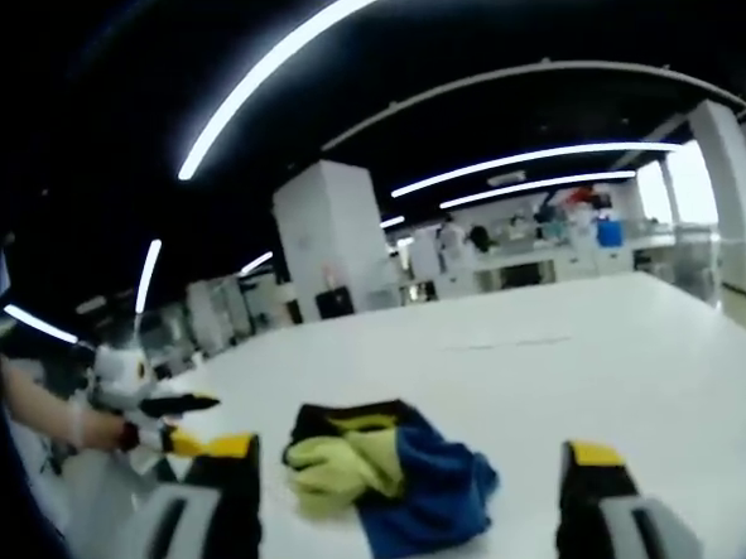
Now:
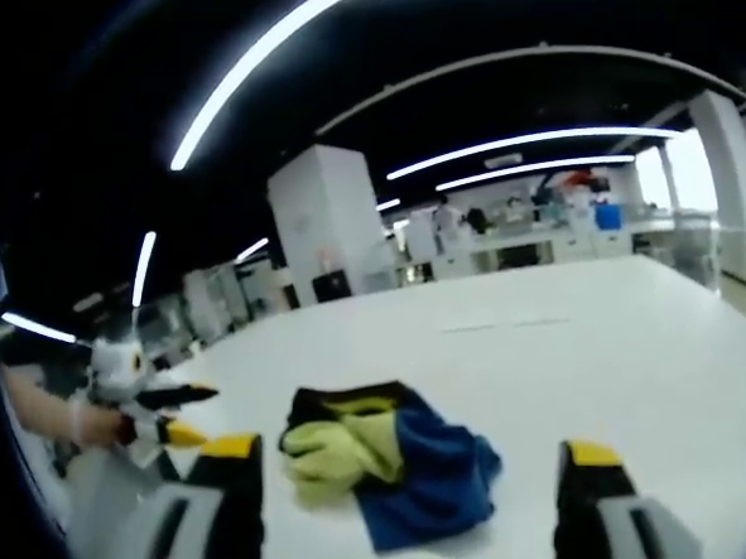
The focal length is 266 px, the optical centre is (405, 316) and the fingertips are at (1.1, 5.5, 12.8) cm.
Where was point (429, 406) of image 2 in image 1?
[429, 423]
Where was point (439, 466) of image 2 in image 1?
[438, 481]
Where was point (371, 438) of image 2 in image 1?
[373, 454]
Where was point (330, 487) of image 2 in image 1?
[332, 500]
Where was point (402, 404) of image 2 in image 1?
[403, 421]
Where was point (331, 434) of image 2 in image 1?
[334, 449]
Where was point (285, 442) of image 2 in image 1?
[289, 455]
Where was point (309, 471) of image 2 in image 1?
[312, 484]
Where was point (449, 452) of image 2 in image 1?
[448, 468]
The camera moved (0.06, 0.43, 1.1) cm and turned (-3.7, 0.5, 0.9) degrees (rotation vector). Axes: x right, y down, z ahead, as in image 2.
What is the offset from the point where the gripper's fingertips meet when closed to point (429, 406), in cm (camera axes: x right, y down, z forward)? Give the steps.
In image 1: (429, 423)
Lens distortion: small
Corrected for the turn = (429, 423) rotated by (3.7, -0.5, -0.9) degrees = (428, 403)
Shift in y = 403 − 406 = -3 px, too small to triangulate
Estimated depth ≈ 24.4 cm
Right of the camera ≈ 2.3 cm
Down from the camera ≈ 8.6 cm
Offset = (right, down, depth) − fingertips = (2.3, 8.6, 24.4) − (1.1, 5.5, 12.8) = (1.2, 3.1, 11.6) cm
Between the fingers? no
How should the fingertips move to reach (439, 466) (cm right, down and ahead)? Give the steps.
In image 1: (438, 481)
Lens distortion: too large to triangulate
Estimated depth ≈ 19.7 cm
Right of the camera ≈ 2.9 cm
Down from the camera ≈ 12.6 cm
Offset = (right, down, depth) − fingertips = (2.9, 12.6, 19.7) − (1.1, 5.5, 12.8) = (1.8, 7.1, 6.9) cm
Between the fingers? no
